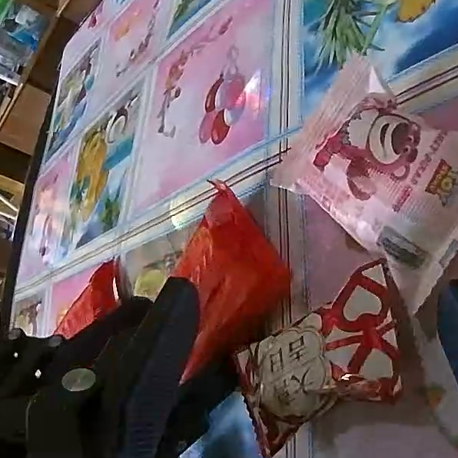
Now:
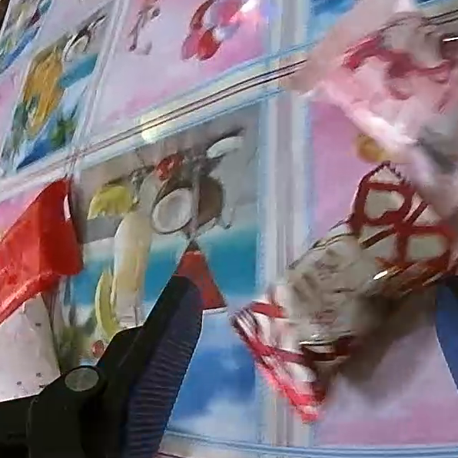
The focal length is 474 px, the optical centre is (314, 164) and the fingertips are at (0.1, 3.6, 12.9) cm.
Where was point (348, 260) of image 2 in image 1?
[313, 354]
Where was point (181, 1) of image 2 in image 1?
[197, 80]
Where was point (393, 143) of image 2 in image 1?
[365, 240]
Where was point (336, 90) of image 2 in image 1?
[310, 187]
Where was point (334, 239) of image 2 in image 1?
[307, 328]
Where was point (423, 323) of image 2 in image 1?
[397, 419]
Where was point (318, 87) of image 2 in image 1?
[296, 184]
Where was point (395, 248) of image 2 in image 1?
[352, 360]
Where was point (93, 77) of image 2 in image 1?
[131, 159]
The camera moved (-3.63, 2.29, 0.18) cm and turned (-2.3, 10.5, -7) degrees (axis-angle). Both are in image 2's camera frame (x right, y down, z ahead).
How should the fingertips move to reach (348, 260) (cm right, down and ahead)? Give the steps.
In image 1: (313, 354)
Lens distortion: large, but it has little effect on this depth
With the camera's turn undone = (313, 354) rotated by (2.3, -10.5, 7) degrees = (204, 329)
Parallax in x = 204 - 348 = -144 px
Pixels from centre = 204 - 314 = -110 px
Depth = (focal length * move right - pixels from centre * move ahead) / parallax = (474 * (-3.63) - (-110) * 0.18) / (-144) = (-1720.62 - (-19.8)) / (-144) = -1700.82 / (-144) = 11.8 cm
Right of the camera = (x - centre x) * depth / focal length = (348 - 314) * 11.8 / 474 = 0.8 cm
Down from the camera = (y - centre y) * depth / focal length = (260 - 164) * 11.8 / 474 = 2.4 cm
From the fingertips = (right, down, depth) - fingertips = (0.8, 2.4, 11.8) - (0.1, 3.6, 12.9) = (0.7, -1.2, -1.1) cm
Between the fingers? maybe
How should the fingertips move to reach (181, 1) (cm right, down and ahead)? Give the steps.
In image 1: (197, 80)
Lens distortion: too large to triangulate
Depth by eye: about 26.3 cm
Right of the camera: about -7.9 cm
Down from the camera: about -9.7 cm
From the fingertips = (right, down, depth) - fingertips = (-7.9, -9.7, 26.3) - (0.1, 3.6, 12.9) = (-8.0, -13.3, 13.4) cm
Between the fingers? no
